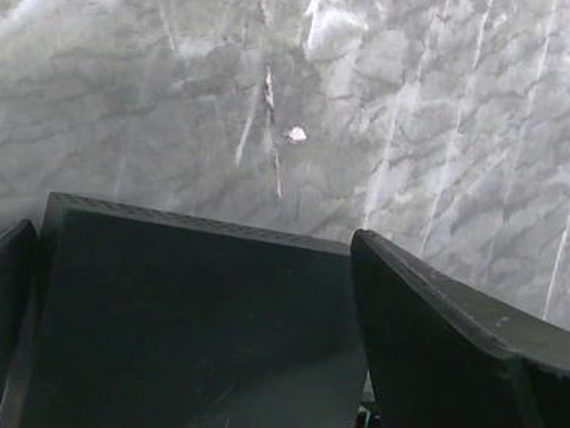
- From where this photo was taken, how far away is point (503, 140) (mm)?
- 232 mm
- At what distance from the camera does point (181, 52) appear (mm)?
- 160 mm
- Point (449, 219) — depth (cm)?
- 22.4 cm
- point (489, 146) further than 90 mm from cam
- yes
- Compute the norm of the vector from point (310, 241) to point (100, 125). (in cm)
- 6.8 cm
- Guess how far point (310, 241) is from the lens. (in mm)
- 172 mm
